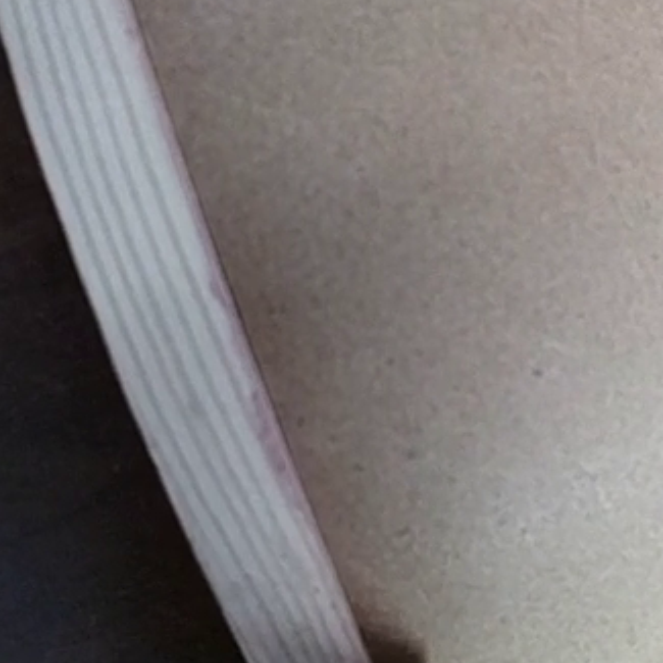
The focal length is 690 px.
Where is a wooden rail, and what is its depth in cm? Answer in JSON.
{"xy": [143, 307], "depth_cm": 8.0}
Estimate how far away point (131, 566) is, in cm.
9.9
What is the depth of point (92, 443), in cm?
9.5
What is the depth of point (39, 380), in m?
0.09
